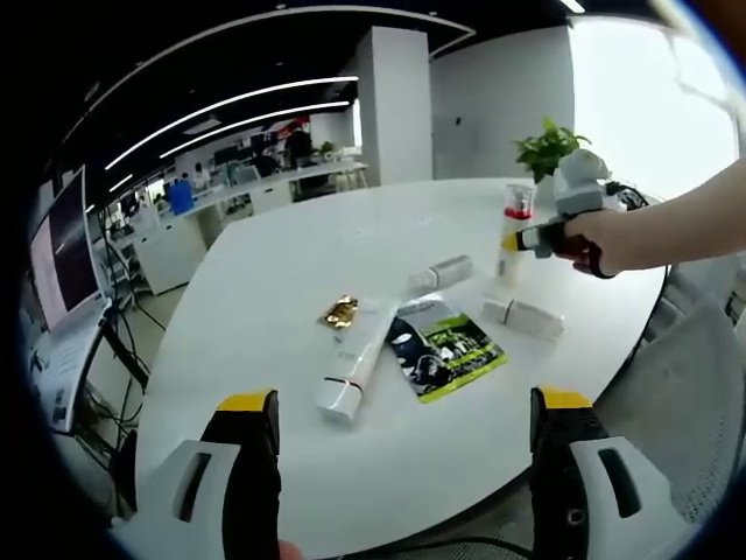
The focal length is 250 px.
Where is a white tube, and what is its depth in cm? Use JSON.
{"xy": [340, 396], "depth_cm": 21.7}
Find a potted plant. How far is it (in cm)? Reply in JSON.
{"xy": [542, 152], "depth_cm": 77.9}
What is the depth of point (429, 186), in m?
1.129
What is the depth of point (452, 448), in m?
0.189
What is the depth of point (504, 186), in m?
1.164
